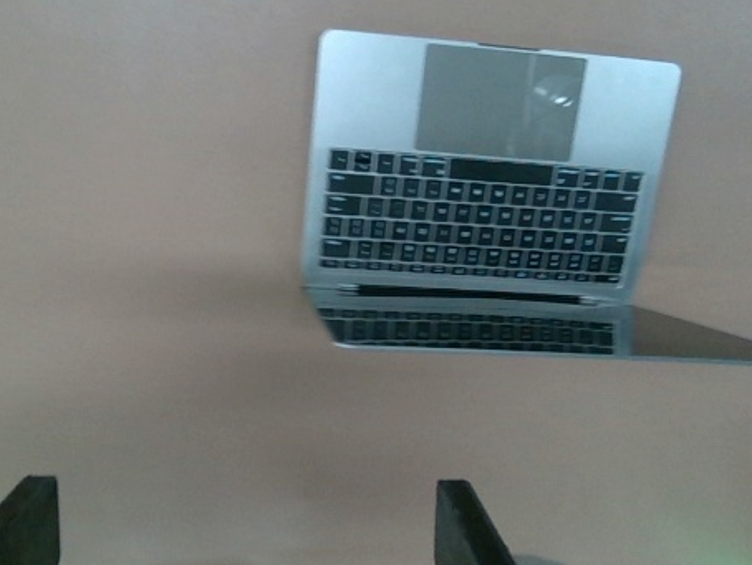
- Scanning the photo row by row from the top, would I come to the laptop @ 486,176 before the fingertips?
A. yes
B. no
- A.
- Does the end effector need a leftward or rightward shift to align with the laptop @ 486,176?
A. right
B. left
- A.
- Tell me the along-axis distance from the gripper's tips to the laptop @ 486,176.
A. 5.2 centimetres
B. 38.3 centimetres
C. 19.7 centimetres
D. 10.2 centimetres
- B.
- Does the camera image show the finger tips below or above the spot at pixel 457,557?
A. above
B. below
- A.
